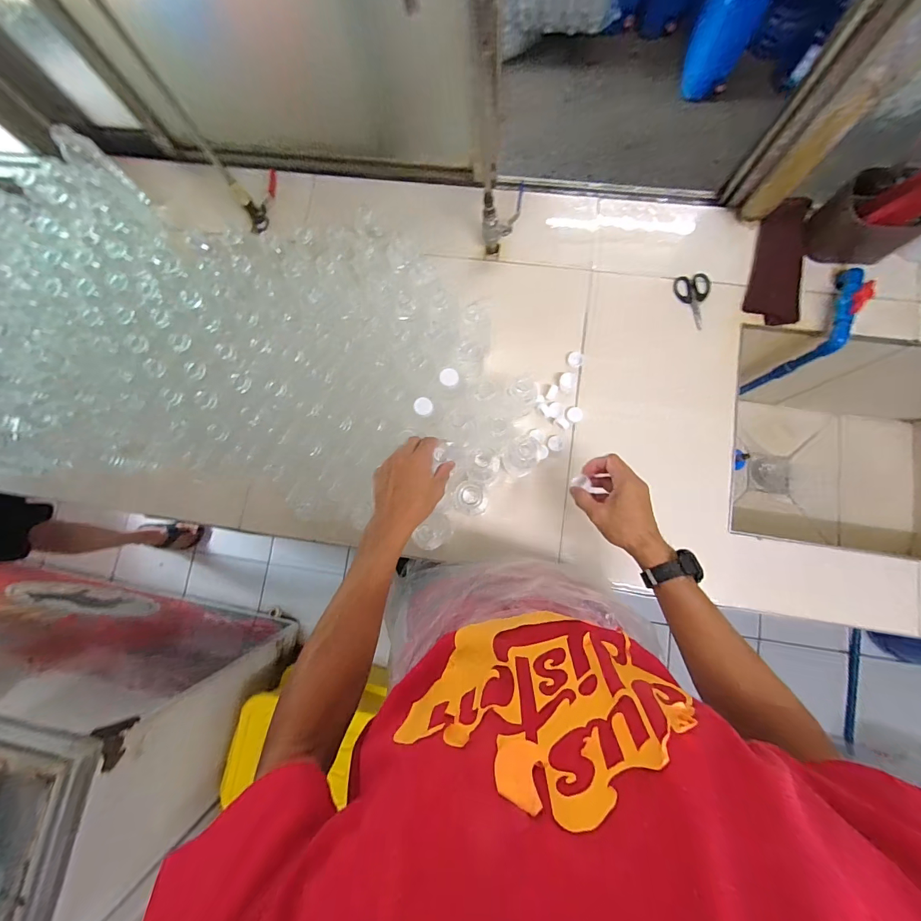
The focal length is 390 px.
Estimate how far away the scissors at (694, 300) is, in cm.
75.1
